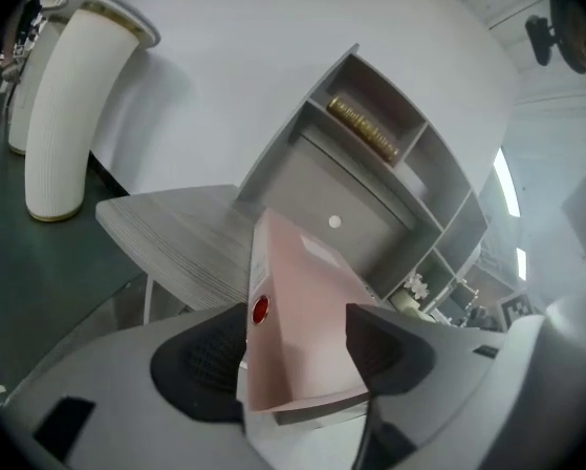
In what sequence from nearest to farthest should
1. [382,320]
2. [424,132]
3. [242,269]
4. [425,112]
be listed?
[382,320]
[242,269]
[424,132]
[425,112]

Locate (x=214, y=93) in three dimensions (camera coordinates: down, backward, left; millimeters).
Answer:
(-521, -432, 296)

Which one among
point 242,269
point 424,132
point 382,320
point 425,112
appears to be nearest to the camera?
point 382,320

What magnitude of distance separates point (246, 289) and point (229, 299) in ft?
0.11

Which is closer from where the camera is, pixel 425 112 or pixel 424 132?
pixel 424 132

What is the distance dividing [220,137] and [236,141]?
6.4cm

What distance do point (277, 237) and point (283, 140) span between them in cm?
34.4

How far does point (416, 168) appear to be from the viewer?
1.593ft

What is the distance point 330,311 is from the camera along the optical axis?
16.7 centimetres

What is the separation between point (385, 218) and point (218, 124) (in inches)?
28.26

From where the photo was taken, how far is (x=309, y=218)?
57.1 centimetres

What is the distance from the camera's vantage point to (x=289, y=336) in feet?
0.36

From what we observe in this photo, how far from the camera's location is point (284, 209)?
1.844 feet

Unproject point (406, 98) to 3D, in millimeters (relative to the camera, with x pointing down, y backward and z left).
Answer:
(-394, -303, -325)

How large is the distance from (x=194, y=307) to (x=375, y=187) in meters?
0.59

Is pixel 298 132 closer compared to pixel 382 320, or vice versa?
pixel 382 320

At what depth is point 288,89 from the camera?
1.399 ft

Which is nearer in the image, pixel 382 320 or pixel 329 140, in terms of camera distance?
pixel 382 320

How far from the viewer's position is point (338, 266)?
31.3 cm

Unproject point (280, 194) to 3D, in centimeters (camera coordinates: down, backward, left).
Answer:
(-14.2, -54.4, 4.5)

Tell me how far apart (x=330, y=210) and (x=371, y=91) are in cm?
43.8

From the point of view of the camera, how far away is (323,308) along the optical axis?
163 millimetres

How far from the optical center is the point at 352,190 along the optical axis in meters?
0.53
